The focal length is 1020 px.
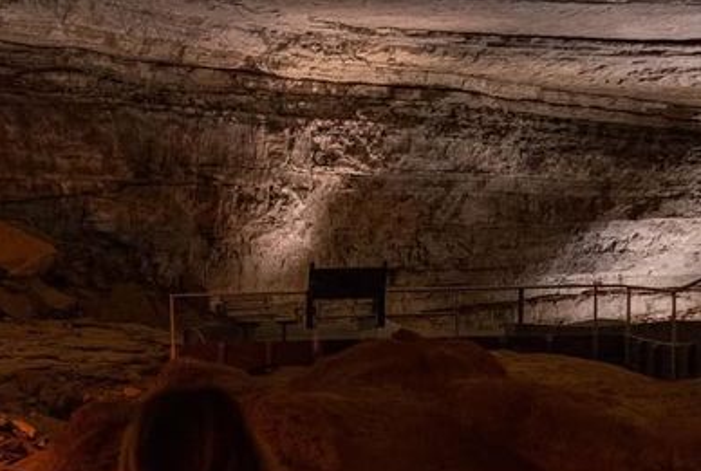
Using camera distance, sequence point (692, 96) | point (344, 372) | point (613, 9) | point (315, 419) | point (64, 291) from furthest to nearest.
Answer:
point (692, 96) > point (64, 291) > point (613, 9) > point (344, 372) > point (315, 419)

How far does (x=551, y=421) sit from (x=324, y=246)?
11460 mm

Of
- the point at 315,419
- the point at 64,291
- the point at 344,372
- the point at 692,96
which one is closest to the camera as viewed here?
the point at 315,419

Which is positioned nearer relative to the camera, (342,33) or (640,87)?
(342,33)

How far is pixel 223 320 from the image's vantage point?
15.4m

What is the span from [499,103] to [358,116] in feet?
8.82

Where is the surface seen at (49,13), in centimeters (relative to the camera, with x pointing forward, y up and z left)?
(1348, 291, 395)

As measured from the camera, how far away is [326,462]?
23.0ft

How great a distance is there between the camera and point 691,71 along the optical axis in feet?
54.7

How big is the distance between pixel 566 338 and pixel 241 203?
6.57 metres

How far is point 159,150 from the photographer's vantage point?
1695 centimetres

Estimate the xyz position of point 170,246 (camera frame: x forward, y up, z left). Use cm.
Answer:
(1710, -19, 302)

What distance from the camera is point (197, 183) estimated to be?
1726 centimetres

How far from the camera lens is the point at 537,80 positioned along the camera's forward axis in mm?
17755

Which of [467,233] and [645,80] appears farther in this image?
[467,233]

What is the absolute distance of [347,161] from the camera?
18.5 m

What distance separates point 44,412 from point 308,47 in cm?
769

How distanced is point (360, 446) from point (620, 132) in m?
14.6

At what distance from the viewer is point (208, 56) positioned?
52.8 ft

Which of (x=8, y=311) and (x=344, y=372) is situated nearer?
(x=344, y=372)

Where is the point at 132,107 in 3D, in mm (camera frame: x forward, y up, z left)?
(16663, 2082, 3548)

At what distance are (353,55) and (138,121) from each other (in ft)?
12.1

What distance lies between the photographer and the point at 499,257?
2110cm
